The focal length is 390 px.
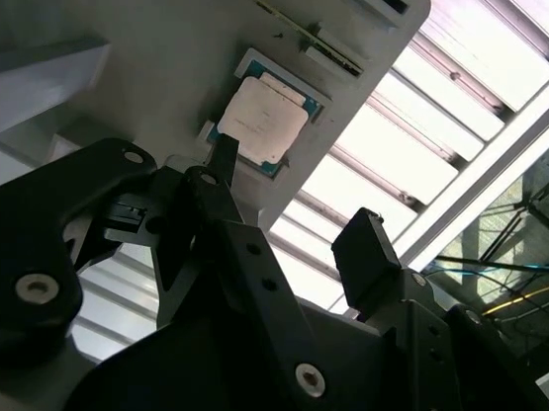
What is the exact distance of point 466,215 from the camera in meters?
0.28

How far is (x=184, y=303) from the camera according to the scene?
96mm

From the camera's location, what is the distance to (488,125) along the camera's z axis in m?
0.25

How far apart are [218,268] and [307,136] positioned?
0.566 feet

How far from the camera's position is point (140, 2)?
21.2cm

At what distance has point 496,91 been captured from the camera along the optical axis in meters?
0.24

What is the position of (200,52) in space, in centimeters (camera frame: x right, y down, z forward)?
(-4.3, -8.8, 22.4)

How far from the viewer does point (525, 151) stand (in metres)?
0.26

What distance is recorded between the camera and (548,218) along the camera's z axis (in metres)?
1.21

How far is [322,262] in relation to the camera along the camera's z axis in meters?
0.30

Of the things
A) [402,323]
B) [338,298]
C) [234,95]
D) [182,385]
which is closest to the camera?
[182,385]

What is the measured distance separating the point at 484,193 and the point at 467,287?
3.975ft

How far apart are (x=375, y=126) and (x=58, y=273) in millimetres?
220

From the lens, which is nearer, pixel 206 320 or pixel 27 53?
pixel 206 320

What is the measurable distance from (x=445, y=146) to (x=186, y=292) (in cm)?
22.0

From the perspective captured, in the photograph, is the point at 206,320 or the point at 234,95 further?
the point at 234,95

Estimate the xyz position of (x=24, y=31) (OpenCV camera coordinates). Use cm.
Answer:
(-14.2, -9.9, 21.8)

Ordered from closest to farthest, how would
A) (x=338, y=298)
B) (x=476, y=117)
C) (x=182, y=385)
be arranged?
(x=182, y=385) → (x=476, y=117) → (x=338, y=298)

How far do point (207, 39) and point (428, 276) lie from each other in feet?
4.12

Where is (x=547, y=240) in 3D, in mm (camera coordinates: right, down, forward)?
(875, 113, 1255)

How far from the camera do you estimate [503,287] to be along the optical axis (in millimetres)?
1332

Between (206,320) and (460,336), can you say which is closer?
(206,320)

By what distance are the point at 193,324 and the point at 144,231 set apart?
41 millimetres
